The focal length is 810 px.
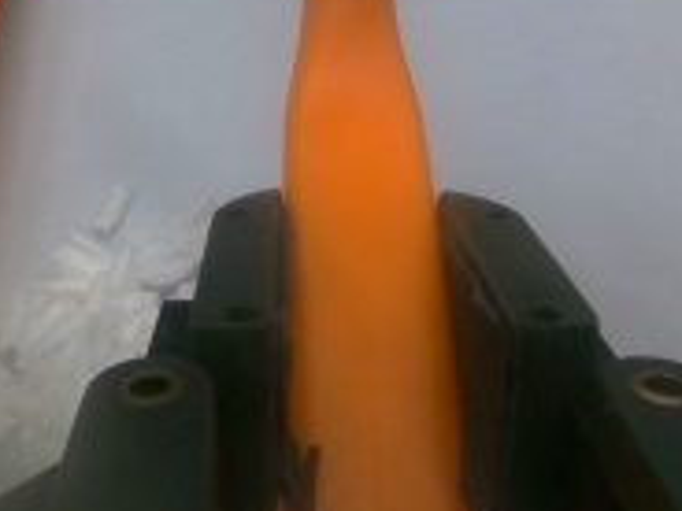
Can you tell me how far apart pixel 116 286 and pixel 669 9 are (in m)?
0.213

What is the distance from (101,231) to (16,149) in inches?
1.99

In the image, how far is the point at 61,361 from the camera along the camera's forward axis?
0.210m

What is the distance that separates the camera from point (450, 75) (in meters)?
0.271

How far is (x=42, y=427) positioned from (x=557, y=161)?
0.538 ft

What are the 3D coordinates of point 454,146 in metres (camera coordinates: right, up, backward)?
(0.035, 0.034, -0.252)

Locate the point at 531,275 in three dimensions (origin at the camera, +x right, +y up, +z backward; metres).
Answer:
(0.020, -0.002, -0.086)

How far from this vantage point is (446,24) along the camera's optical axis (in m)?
0.287

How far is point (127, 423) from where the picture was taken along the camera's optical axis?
0.213 ft

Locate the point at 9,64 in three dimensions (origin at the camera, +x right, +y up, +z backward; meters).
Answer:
(-0.121, 0.070, -0.284)

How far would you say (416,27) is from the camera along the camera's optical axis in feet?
0.941

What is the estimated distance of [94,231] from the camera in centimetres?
23.6

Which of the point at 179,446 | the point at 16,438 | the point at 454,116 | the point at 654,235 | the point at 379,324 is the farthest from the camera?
the point at 454,116

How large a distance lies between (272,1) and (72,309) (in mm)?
145

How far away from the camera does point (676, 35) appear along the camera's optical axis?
0.279 metres

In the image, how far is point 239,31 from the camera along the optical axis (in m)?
0.290

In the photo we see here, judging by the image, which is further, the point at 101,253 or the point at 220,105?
the point at 220,105

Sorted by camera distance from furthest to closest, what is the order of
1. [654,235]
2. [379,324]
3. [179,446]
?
[654,235] > [379,324] > [179,446]

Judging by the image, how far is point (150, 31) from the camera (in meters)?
0.292

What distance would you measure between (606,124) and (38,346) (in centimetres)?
18.1

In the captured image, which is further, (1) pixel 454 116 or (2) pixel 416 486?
(1) pixel 454 116

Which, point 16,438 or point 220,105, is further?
point 220,105

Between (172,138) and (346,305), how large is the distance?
18.1cm
